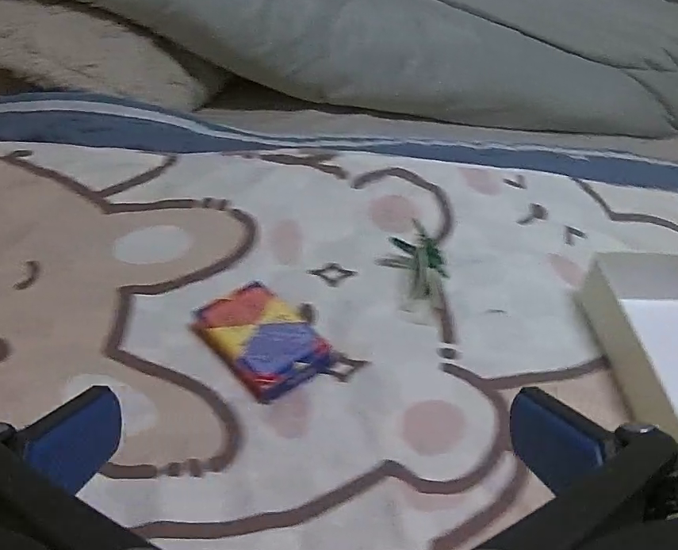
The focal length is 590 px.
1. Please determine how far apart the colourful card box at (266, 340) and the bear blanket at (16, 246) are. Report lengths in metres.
0.231 metres.
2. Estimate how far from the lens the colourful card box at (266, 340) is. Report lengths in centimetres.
40.5 centimetres.
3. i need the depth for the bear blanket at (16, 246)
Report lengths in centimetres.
44.0 centimetres.
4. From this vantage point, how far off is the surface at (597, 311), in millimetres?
455 millimetres.
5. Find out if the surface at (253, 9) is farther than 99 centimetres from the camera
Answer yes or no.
No.
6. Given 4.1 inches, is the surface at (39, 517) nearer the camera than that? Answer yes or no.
Yes.
